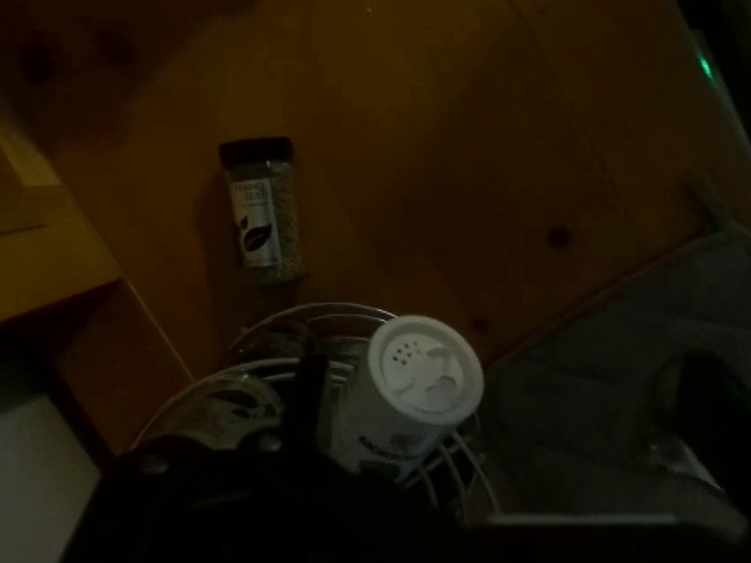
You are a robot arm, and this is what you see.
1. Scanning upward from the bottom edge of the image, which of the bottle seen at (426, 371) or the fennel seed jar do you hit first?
The bottle.
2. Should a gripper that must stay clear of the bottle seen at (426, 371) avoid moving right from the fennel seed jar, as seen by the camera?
Yes.
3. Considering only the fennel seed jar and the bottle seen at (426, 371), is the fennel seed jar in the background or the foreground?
The background.
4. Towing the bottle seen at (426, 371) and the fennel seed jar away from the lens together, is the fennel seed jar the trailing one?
No.
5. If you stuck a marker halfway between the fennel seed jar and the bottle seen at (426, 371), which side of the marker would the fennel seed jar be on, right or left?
Left.
